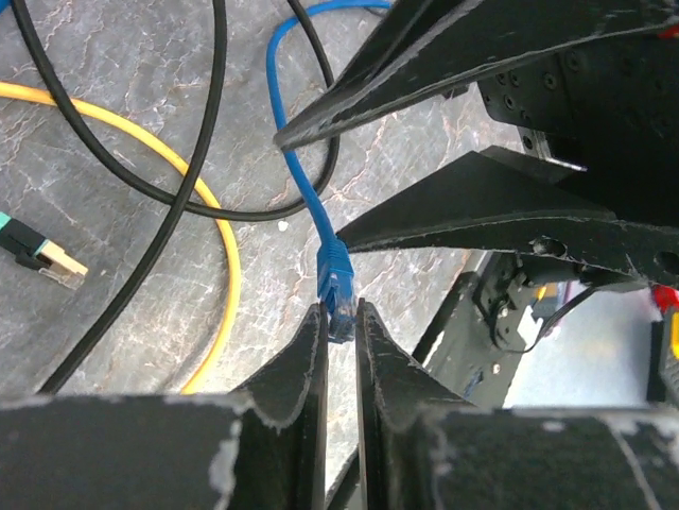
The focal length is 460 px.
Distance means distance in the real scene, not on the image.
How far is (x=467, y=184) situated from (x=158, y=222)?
0.556 feet

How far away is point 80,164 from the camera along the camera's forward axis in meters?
0.231

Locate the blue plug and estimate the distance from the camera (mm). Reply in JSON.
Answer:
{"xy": [335, 285], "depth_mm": 151}

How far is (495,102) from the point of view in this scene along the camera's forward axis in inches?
6.69

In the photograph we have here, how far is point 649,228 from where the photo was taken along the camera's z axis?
0.112 meters

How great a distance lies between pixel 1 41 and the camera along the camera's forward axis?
21.6 cm

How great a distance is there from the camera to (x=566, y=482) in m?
0.030

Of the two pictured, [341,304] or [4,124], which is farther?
[4,124]

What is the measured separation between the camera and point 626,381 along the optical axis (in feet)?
2.147

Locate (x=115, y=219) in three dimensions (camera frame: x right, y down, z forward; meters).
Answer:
(-0.115, -0.018, 0.238)

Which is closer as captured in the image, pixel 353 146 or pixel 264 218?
pixel 264 218

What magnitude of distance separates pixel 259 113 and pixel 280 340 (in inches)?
5.86

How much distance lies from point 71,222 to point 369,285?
201 mm

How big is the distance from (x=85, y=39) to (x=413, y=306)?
28.3cm

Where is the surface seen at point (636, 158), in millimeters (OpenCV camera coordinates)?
(81, -26, 123)

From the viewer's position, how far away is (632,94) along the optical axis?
11.1 cm

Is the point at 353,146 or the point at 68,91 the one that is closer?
the point at 68,91

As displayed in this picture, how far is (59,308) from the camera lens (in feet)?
0.715
